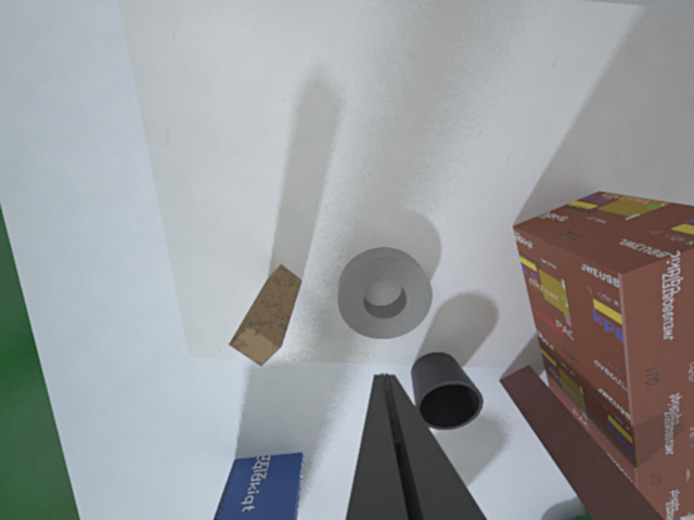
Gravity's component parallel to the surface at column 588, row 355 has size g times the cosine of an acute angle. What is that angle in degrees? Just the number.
0

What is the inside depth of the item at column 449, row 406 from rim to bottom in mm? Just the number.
34

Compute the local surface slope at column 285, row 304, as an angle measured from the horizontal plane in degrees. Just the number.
90

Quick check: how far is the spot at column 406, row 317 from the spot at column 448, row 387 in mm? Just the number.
98

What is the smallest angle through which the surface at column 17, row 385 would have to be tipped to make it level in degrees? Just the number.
90

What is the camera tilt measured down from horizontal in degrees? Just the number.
68

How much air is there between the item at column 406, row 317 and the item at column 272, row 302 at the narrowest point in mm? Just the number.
28

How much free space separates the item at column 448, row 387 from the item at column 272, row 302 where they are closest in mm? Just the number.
121

